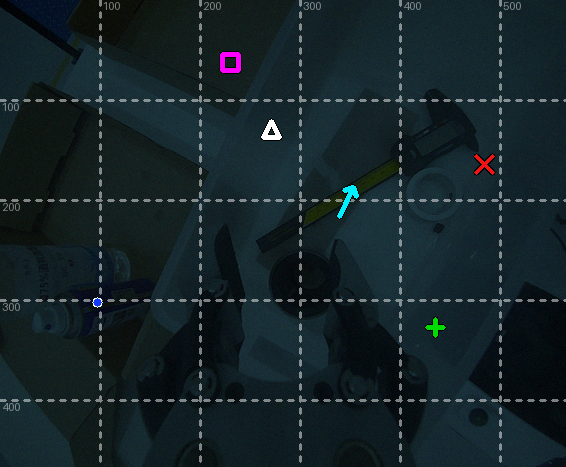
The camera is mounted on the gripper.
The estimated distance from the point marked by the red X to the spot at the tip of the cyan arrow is 0.126 metres.
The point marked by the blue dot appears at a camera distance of 0.183 metres.
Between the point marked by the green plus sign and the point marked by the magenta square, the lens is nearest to the point marked by the green plus sign.
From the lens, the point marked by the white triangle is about 0.174 metres away.
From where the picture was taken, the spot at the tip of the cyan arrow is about 0.206 metres away.
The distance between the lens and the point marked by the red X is 0.188 metres.
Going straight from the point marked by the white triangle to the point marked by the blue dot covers 0.217 metres.
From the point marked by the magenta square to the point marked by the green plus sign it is 0.367 metres.
